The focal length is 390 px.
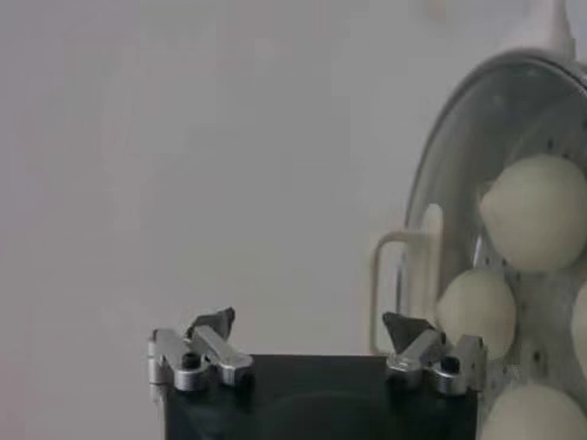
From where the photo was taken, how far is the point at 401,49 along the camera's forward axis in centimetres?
55.9

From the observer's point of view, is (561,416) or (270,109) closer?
(561,416)

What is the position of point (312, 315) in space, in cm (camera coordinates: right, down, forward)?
(2.7, 13.5, 55.9)

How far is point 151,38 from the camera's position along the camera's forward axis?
1.813 ft

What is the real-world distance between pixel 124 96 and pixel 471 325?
0.52m

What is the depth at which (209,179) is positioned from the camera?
21.99 inches

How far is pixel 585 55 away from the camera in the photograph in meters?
0.46

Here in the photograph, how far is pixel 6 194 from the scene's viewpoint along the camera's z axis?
1.826 feet

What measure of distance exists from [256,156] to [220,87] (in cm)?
10.8

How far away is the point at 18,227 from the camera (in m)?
0.56

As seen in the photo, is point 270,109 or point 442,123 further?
point 270,109

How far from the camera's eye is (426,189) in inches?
13.93

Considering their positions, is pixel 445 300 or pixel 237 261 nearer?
pixel 445 300

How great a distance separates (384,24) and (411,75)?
8.3 centimetres

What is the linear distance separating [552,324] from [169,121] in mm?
503

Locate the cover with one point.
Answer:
(419, 258)

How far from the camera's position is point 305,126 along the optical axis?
559mm

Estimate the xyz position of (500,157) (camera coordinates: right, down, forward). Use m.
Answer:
(0.163, -0.049, 0.308)
